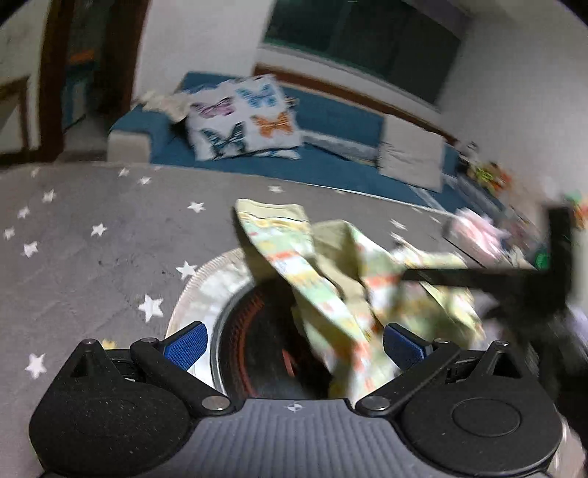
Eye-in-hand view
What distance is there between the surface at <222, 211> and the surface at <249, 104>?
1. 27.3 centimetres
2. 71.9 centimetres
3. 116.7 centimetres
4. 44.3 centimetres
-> 3.
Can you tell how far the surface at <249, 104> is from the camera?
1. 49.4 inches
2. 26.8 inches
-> 1.
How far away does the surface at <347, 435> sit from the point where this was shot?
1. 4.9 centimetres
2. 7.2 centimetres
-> 1.
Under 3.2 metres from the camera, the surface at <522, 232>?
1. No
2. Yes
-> 2.
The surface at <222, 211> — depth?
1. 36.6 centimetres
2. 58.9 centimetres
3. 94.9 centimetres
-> 1.
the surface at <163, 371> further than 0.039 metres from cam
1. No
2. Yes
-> 2.
